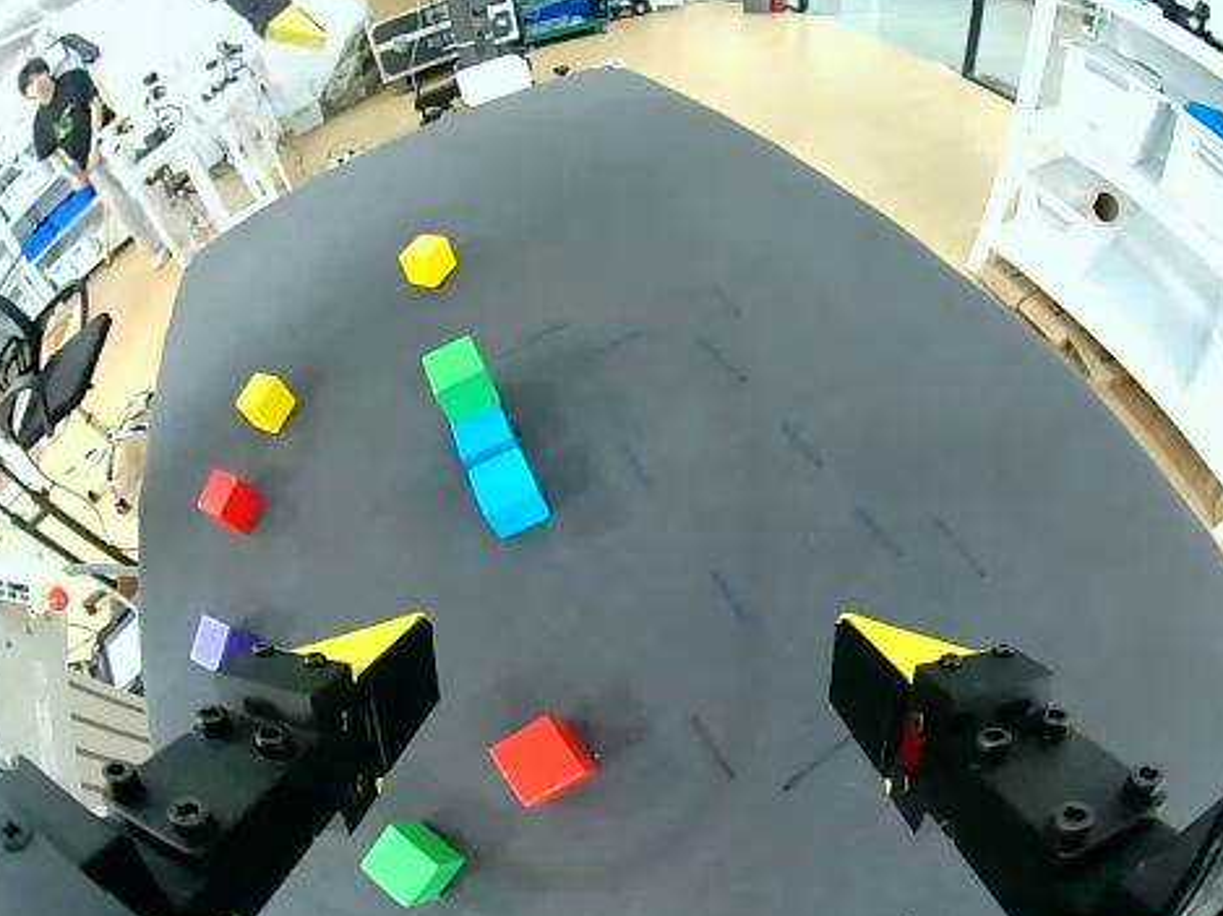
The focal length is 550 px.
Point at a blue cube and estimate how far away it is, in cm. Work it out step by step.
Pixel: (507, 489)
Endpoints: (490, 458), (525, 528)
Span in the image = sqrt((525 - 490)^2 + (528 - 458)^2) = 78 px
Real span ≈ 4.0 cm
Distance from the camera = focal length * real span / span in the image = 550 * 4.0 / 78 = 28.2 cm
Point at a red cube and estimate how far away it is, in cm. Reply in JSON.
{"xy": [541, 760], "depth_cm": 19.0}
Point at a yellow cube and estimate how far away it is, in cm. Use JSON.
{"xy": [267, 397], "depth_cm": 32.5}
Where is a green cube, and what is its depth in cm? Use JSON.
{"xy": [413, 865], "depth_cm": 15.9}
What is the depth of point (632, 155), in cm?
50.2
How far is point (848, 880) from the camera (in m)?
0.170
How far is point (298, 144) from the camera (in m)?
2.775
